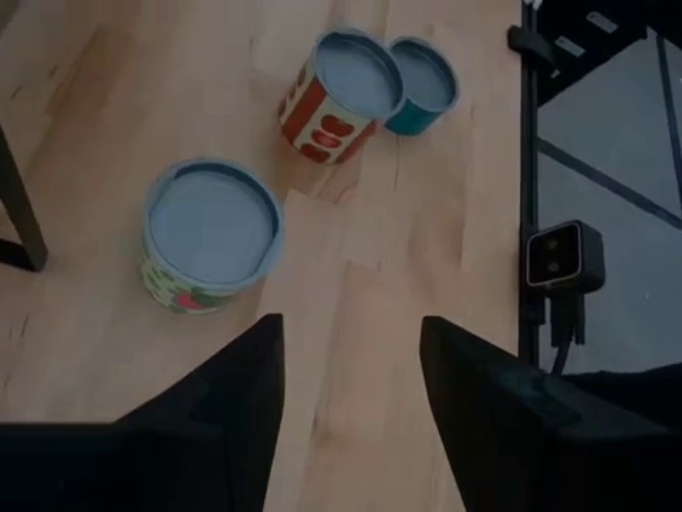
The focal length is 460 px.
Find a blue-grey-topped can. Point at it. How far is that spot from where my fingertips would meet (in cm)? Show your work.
Where the fingertips would meet: at (361, 341), depth ≈ 11.0 cm
Blue-grey-topped can: at (431, 78), depth ≈ 34.6 cm
Forward = object depth - fingertip depth = 34.6 - 11.0 = 23.6 cm
Right of the fingertips ≈ 7.5 cm
Down from the fingertips ≈ -15.6 cm
Distance = √(forward² + right² + down²) = √(23.6² + 7.5² + (-15.6)²) = 29.3 cm
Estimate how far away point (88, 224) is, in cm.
24.0
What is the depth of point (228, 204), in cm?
22.1
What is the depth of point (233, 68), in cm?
30.8
